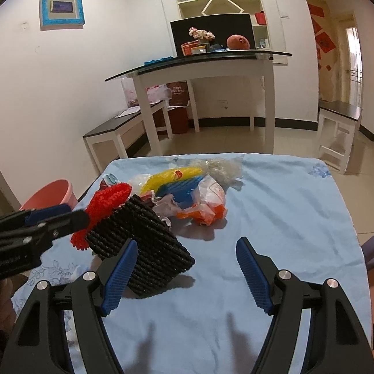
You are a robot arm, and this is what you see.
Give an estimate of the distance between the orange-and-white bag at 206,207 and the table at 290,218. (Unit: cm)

12.2 centimetres

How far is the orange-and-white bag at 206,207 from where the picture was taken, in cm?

22.3 centimetres

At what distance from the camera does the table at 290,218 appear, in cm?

21.6 centimetres

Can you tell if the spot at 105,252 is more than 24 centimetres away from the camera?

no

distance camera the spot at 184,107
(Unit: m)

1.771 metres

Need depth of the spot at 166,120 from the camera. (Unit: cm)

179.7 centimetres

